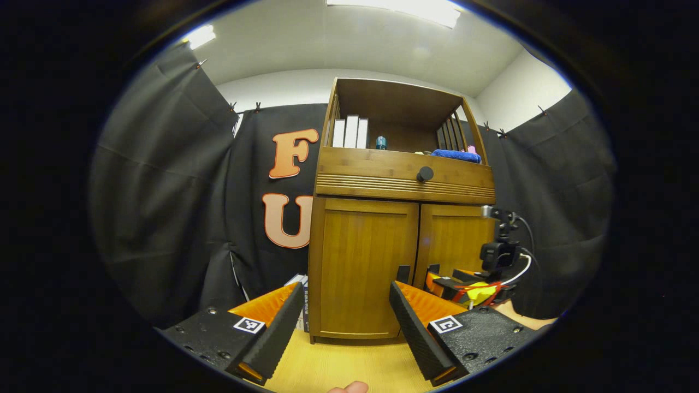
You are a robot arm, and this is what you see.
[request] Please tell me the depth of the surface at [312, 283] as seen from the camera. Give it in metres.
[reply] 0.422 metres.
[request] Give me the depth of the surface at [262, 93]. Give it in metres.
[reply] 1.612 metres.
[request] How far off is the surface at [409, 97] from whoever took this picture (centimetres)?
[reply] 67.4 centimetres.
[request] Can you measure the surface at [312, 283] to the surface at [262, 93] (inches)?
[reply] 92.3 inches.
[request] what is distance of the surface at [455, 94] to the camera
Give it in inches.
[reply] 23.0 inches.
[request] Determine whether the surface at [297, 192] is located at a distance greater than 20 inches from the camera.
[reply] Yep.
